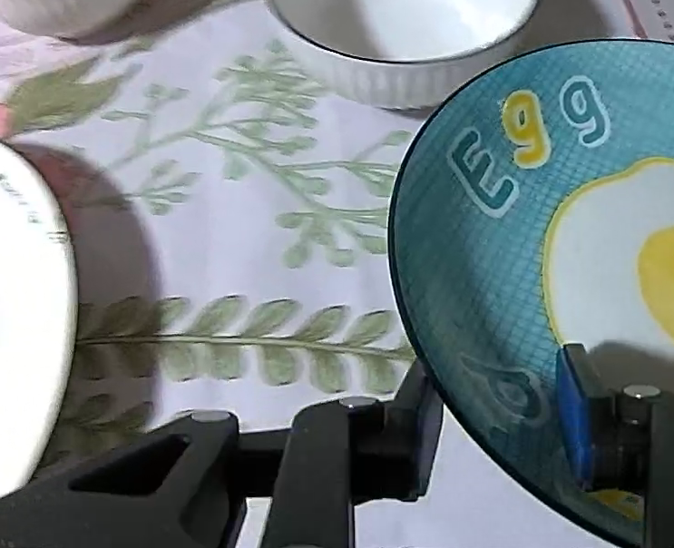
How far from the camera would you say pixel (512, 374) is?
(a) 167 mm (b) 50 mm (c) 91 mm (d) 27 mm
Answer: a
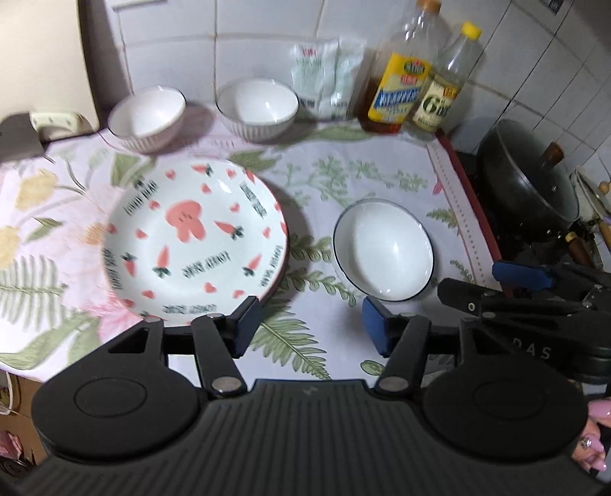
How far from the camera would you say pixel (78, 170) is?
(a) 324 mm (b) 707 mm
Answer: a
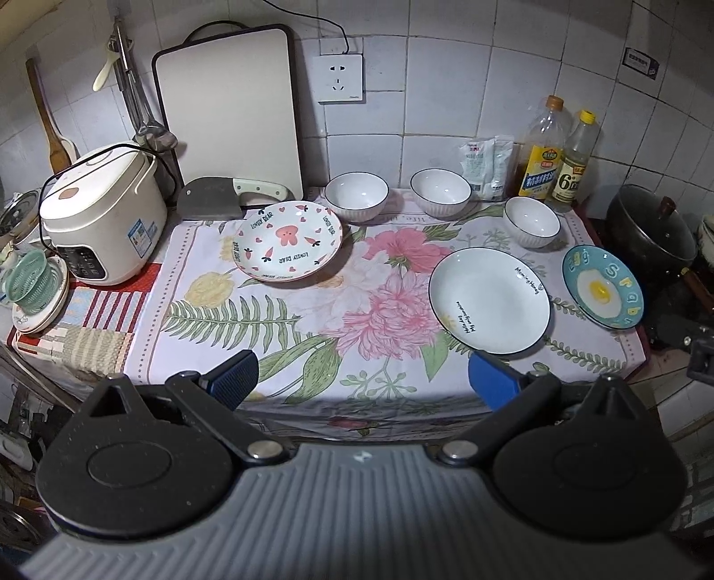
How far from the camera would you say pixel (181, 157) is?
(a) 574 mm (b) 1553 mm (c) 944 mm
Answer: a
